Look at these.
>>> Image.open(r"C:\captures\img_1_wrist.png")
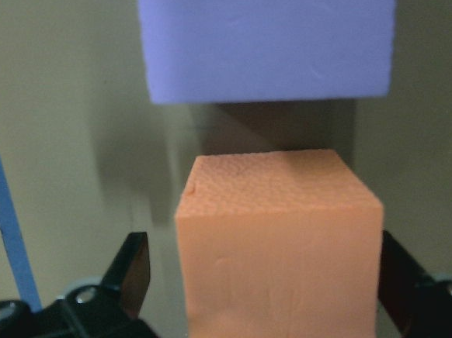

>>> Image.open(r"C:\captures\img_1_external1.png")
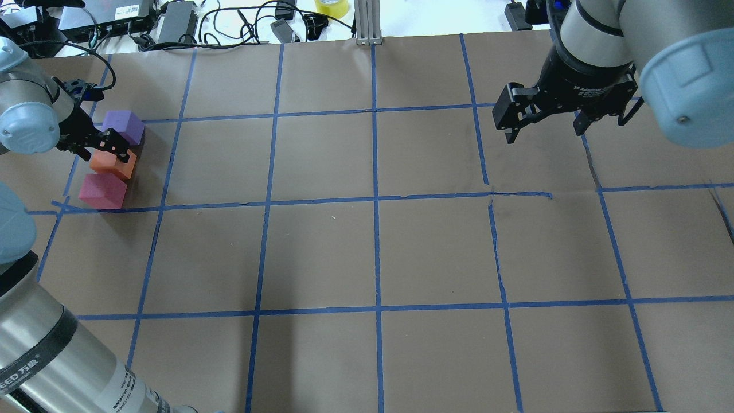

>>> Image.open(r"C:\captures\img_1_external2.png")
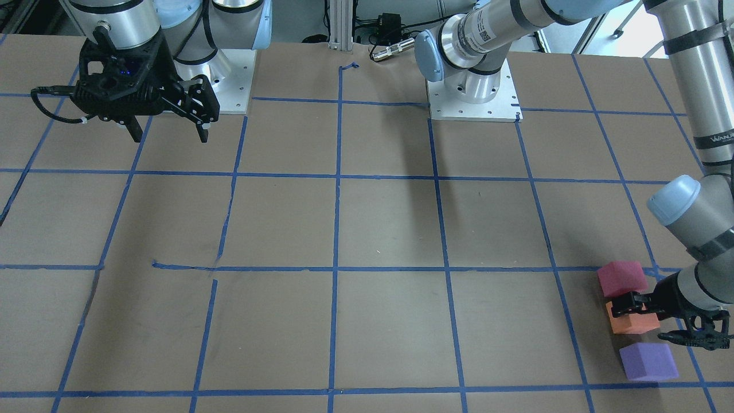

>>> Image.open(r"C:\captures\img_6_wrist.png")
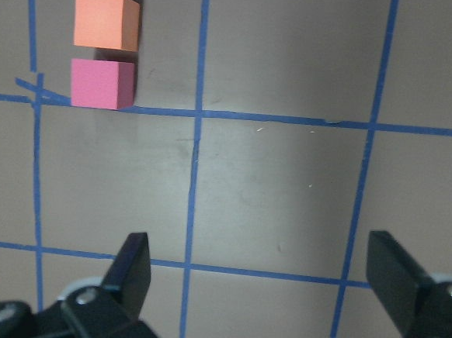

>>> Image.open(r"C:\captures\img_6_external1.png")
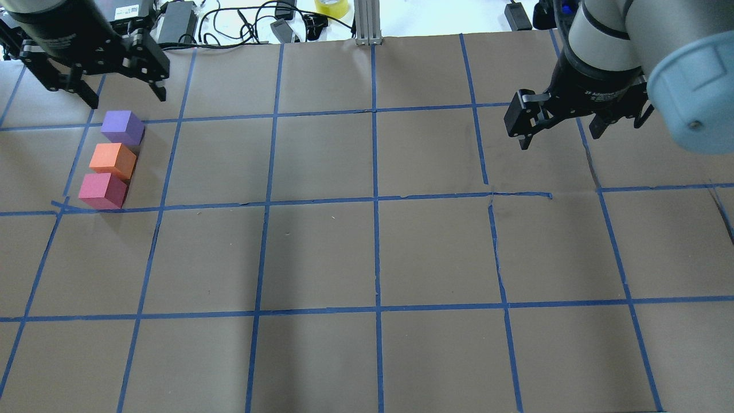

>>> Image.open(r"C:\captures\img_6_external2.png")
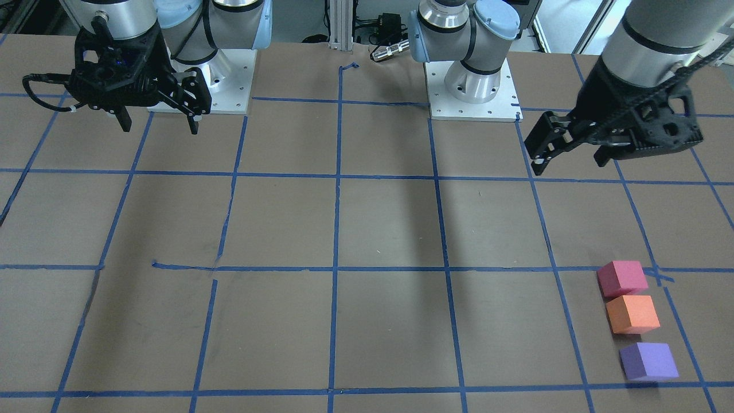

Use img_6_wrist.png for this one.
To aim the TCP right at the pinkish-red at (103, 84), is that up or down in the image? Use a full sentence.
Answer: To line up on the pinkish-red at (103, 84), the camera view shows the gripper should go up.
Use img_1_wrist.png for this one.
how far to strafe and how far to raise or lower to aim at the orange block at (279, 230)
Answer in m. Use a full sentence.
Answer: Lining the jaws up with the orange block at (279, 230) requires a translation of 0.003 m right and 0.026 m up.
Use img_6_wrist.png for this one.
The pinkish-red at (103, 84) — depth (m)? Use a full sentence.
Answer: The camera is separated from the pinkish-red at (103, 84) by 0.449 m.
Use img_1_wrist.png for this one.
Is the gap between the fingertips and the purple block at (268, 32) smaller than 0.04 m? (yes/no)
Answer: no
